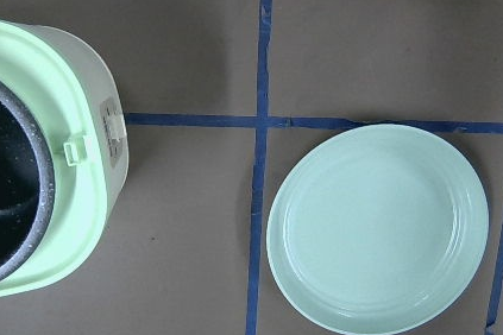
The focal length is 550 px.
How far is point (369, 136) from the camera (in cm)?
47.6
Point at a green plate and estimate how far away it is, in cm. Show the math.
Position in the image: (379, 220)
Edges: (266, 230), (488, 230)
Size in the image = 488 − 266 = 222 px
True size ≈ 20.4 cm
Depth = focal length × true size / size in the image = 550 × 20.4 / 222 = 50.5 cm
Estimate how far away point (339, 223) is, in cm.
50.2
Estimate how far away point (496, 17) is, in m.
0.47
